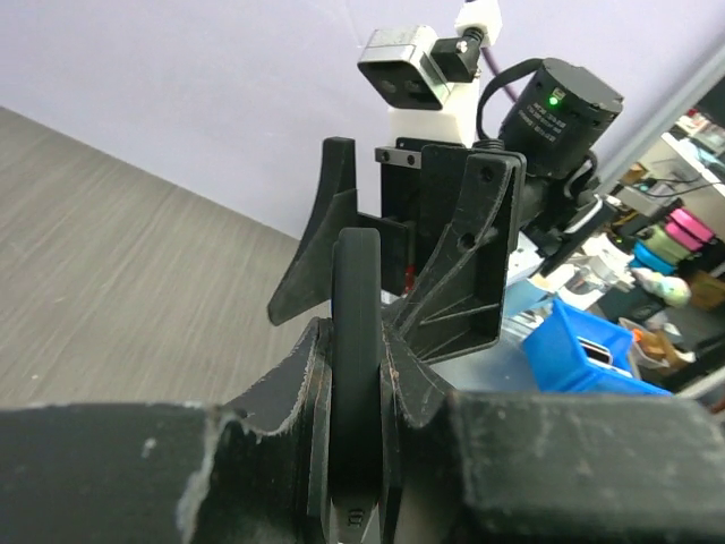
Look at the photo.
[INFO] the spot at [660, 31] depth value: 23.3 inches
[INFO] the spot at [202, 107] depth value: 26.1 inches
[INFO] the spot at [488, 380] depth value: 29.0 inches
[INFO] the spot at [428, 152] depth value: 9.4 inches
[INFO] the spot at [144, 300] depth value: 20.7 inches
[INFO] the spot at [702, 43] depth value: 23.7 inches
